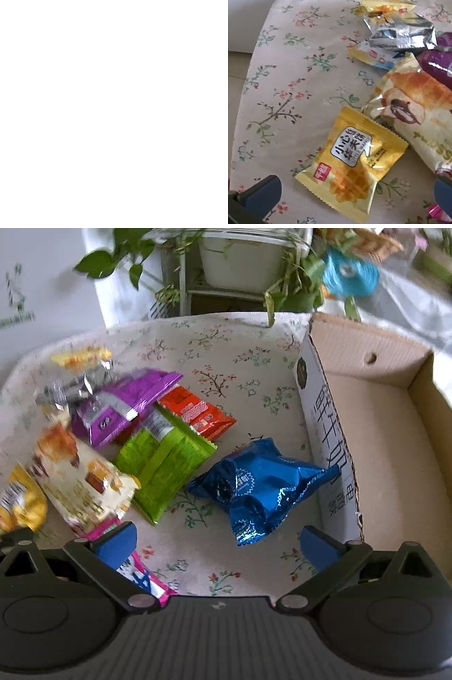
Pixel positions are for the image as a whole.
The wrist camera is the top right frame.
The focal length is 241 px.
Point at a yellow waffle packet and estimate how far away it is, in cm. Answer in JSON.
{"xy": [353, 164], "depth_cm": 19.5}
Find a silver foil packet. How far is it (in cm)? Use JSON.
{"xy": [403, 33], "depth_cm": 21.6}
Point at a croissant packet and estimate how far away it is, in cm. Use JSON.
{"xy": [429, 117], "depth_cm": 19.0}
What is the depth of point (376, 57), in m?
0.260
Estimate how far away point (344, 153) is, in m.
0.200
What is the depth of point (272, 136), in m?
0.233
